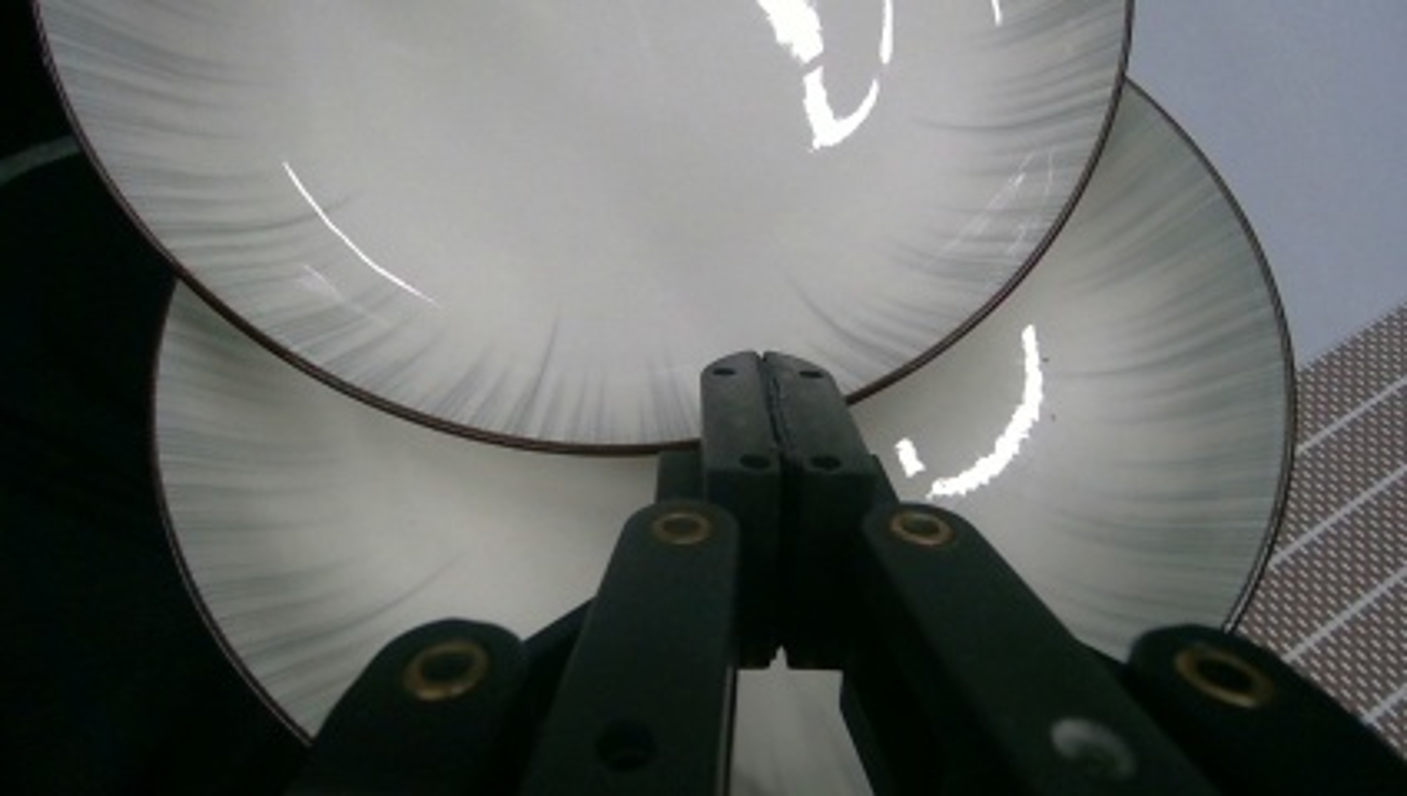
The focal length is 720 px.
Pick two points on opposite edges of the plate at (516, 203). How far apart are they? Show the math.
Physical size: about 15.0 cm
Edge pixels: (144, 225), (1056, 225)
Size in the image = 1056 - 144 = 912 px
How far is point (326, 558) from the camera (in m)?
0.120
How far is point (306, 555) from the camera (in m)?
0.118
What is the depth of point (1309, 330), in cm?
15.6
